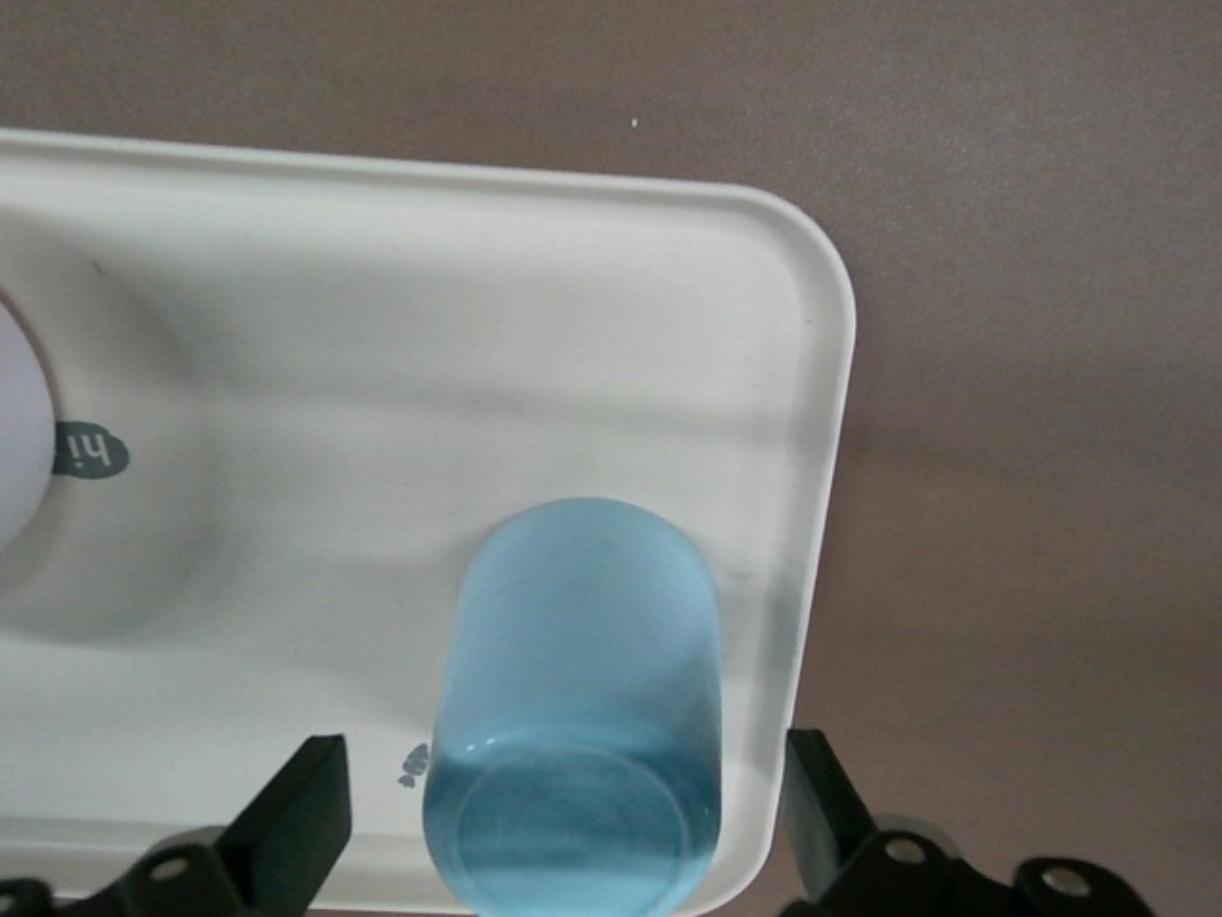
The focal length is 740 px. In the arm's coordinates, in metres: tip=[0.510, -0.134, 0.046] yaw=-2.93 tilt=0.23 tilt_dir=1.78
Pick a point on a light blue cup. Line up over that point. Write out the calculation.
Light blue cup: pixel (575, 778)
Where the gripper would land: (570, 746)
Offset right in the picture ≈ 0.004 m
Offset up in the picture ≈ 0.023 m, ignoring height (the point only appears below the landing spot because of the viewpoint)
Picture right, in the arm's axes = (cos(yaw), sin(yaw)) = (cos(-2.93), sin(-2.93)) = (-0.978, -0.210)
Picture up, in the arm's axes = (-sin(yaw), cos(yaw)) = (0.210, -0.978)
Move = offset right × picture right + offset up × picture up = 0.004 × (-0.978, -0.210) + 0.023 × (0.210, -0.978) = (0.001, -0.023) m
New position = tip + move = (0.510, -0.134) + (0.001, -0.023) = (0.511, -0.157) m
Length of the move = √(0.001² + (-0.023)²) = 0.023 m
Already lined up (within 0.02 m)? 0.023 ≥ 0.02, so no
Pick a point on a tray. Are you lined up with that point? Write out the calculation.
Tray: pixel (325, 363)
Where the gripper would land: (570, 746)
Offset right in the picture ≈ -0.063 m
Offset up in the picture ≈ 0.077 m
Picture right, in the arm's axes = (cos(yaw), sin(yaw)) = (cos(-2.93), sin(-2.93)) = (-0.978, -0.210)
Picture up, in the arm's axes = (-sin(yaw), cos(yaw)) = (0.210, -0.978)
Move = offset right × picture right + offset up × picture up = -0.063 × (-0.978, -0.210) + 0.077 × (0.210, -0.978) = (0.078, -0.062) m
New position = tip + move = (0.510, -0.134) + (0.078, -0.062) = (0.588, -0.196) m
Length of the move = √(0.078² + (-0.062)²) = 0.100 m
Lined up (within 0.02 m)? 0.100 ≥ 0.02, so no
